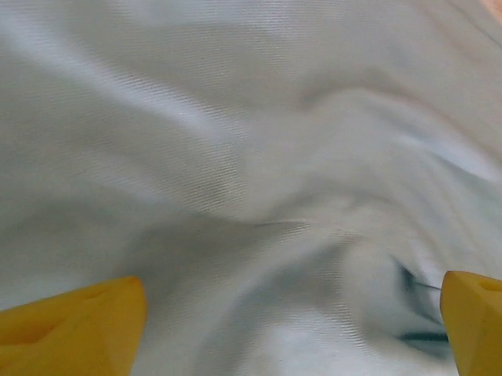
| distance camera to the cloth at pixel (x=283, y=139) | 19.6 cm |
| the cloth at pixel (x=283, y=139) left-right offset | Left 0.2 cm |
